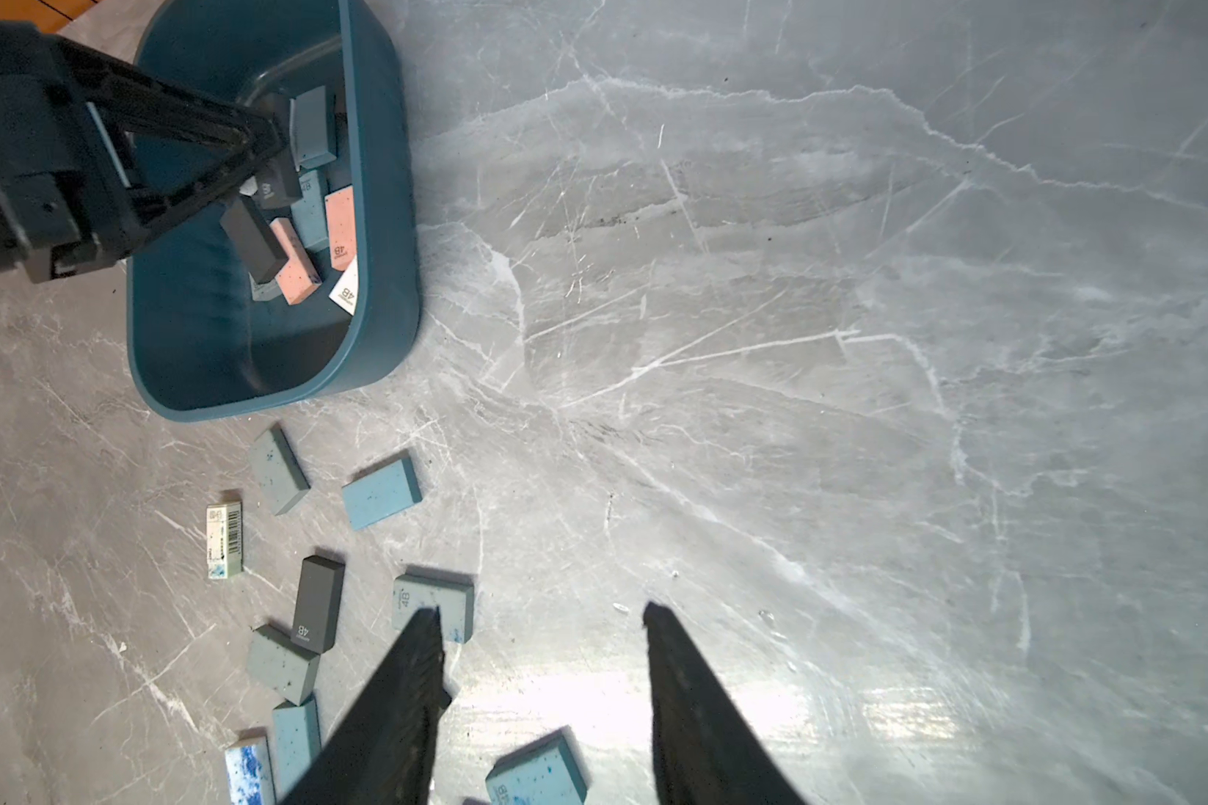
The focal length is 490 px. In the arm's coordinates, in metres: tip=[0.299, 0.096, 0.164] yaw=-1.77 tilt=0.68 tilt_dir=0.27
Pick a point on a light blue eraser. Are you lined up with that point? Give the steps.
Light blue eraser: pixel (297, 718)
Where the gripper would land, going straight down: (655, 511)
Error right in the image ≈ -0.202 m
Error up in the image ≈ -0.119 m
Image right, in the arm's axes = (cos(yaw), sin(yaw)) = (cos(-1.77), sin(-1.77)) = (-0.198, -0.980)
Image up, in the arm's axes = (-sin(yaw), cos(yaw)) = (0.980, -0.198)
Move = error right * image right + error up * image up = -0.202 * (-0.198, -0.980) + (-0.119) * (0.980, -0.198) = (-0.077, 0.222) m
New position = tip + move = (0.299, 0.096) + (-0.077, 0.222) = (0.222, 0.318) m
Distance to move = sqrt((-0.077)^2 + 0.222^2) = 0.235 m
Lined up (within 0.02 m)? 0.235 >= 0.02, so no
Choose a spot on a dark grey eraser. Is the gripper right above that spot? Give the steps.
Dark grey eraser: pixel (321, 574)
Where the gripper would land, going straight down: (655, 511)
Error right in the image ≈ -0.190 m
Error up in the image ≈ -0.043 m
Image right, in the arm's axes = (cos(yaw), sin(yaw)) = (cos(-1.77), sin(-1.77)) = (-0.198, -0.980)
Image up, in the arm's axes = (-sin(yaw), cos(yaw)) = (0.980, -0.198)
Move = error right * image right + error up * image up = -0.190 * (-0.198, -0.980) + (-0.043) * (0.980, -0.198) = (-0.005, 0.195) m
New position = tip + move = (0.299, 0.096) + (-0.005, 0.195) = (0.294, 0.291) m
Distance to move = sqrt((-0.005)^2 + 0.195^2) = 0.195 m
Lined up (within 0.02 m)? 0.195 >= 0.02, so no
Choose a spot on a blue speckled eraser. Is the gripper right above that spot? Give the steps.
Blue speckled eraser: pixel (385, 491)
Where the gripper would land, going straight down: (655, 511)
Error right in the image ≈ -0.148 m
Error up in the image ≈ 0.002 m
Image right, in the arm's axes = (cos(yaw), sin(yaw)) = (cos(-1.77), sin(-1.77)) = (-0.198, -0.980)
Image up, in the arm's axes = (-sin(yaw), cos(yaw)) = (0.980, -0.198)
Move = error right * image right + error up * image up = -0.148 * (-0.198, -0.980) + 0.002 * (0.980, -0.198) = (0.031, 0.145) m
New position = tip + move = (0.299, 0.096) + (0.031, 0.145) = (0.330, 0.241) m
Distance to move = sqrt(0.031^2 + 0.145^2) = 0.148 m
Lined up (within 0.02 m)? 0.148 >= 0.02, so no
